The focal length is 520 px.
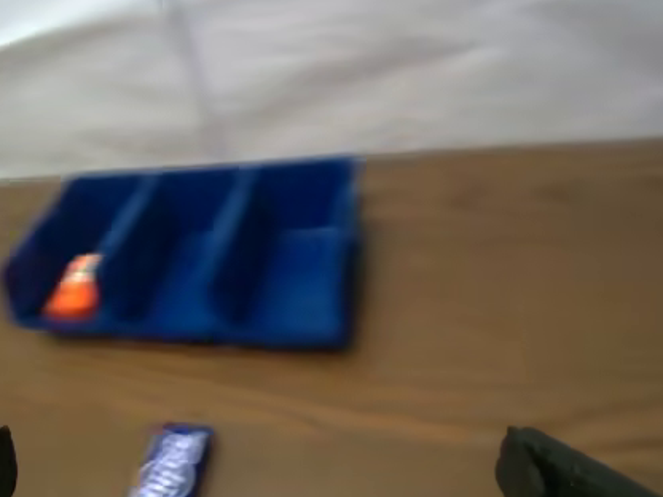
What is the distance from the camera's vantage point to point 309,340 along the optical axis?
381mm

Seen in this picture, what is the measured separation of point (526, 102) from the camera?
20.36 inches

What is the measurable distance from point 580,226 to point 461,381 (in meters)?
0.191

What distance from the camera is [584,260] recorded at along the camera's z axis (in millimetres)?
444

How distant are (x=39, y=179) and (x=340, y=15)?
0.469m

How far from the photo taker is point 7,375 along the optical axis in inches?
16.73

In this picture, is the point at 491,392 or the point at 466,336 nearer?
the point at 491,392

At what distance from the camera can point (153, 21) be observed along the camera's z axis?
0.504 meters

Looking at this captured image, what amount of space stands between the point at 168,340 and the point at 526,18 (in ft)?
1.333

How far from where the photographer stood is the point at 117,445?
0.361m

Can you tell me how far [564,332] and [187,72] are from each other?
42.4 cm

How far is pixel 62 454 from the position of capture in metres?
0.359

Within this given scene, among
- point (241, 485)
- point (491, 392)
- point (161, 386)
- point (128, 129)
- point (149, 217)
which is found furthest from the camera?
point (128, 129)

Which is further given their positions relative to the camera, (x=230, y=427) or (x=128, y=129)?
(x=128, y=129)

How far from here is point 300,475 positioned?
33.2 centimetres

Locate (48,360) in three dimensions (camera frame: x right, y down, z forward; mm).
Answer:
(-251, 100, 432)

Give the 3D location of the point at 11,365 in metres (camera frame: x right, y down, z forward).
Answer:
(-0.287, 0.105, 0.432)

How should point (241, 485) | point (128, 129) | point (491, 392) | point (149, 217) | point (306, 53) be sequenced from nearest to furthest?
point (241, 485)
point (491, 392)
point (149, 217)
point (306, 53)
point (128, 129)

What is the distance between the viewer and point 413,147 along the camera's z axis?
1.859ft

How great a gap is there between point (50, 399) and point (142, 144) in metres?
0.326

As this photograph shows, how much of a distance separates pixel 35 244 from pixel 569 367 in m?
0.436

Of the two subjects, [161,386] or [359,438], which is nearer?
[359,438]

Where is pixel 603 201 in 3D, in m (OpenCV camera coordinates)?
(0.235, -0.041, 0.493)
